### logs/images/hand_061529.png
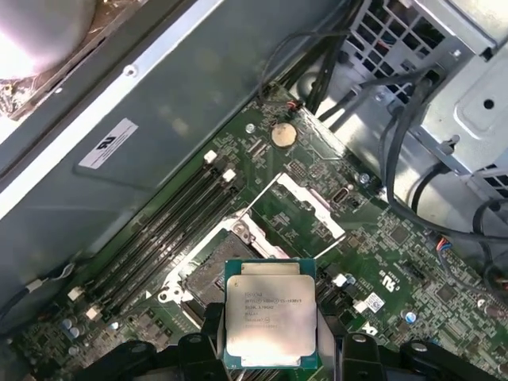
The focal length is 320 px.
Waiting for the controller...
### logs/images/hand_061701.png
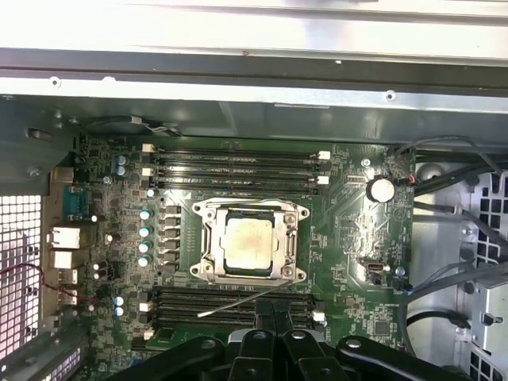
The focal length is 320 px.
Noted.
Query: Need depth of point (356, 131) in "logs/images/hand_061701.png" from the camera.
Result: 235 mm or so.
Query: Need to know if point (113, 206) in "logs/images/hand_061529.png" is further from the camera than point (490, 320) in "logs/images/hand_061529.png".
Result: No.
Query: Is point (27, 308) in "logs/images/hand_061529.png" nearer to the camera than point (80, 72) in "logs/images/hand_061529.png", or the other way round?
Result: point (80, 72) in "logs/images/hand_061529.png"
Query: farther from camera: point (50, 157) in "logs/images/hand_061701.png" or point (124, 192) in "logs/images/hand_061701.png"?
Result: That would be point (124, 192) in "logs/images/hand_061701.png".
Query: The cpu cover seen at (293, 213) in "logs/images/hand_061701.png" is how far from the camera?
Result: Around 273 mm.
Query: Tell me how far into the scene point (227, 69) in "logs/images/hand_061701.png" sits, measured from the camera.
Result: That's 128 mm.
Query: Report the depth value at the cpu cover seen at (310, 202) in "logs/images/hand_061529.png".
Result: About 254 mm.
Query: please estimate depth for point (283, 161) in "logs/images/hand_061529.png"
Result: It's about 257 mm away.
